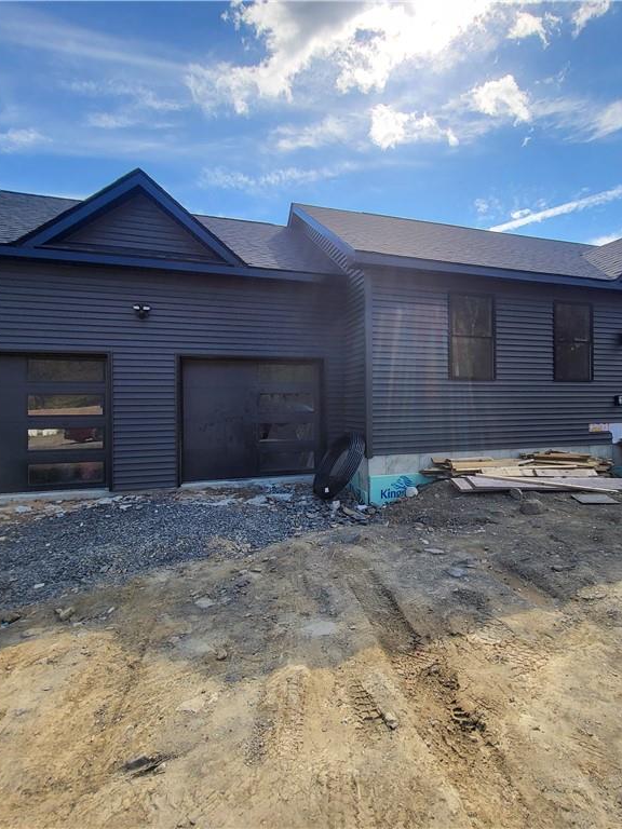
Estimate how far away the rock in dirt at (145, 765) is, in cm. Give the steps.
Edges: (122, 771), (169, 756)
Physical size: about 20.1 cm
Apparent size = sqrt((169 - 122)^2 + (771 - 756)^2) = 49 px
Focal length: about 430 px
Depth = focal length * physical size / apparent size = 430 * 20.1 / 49 = 176.4 cm
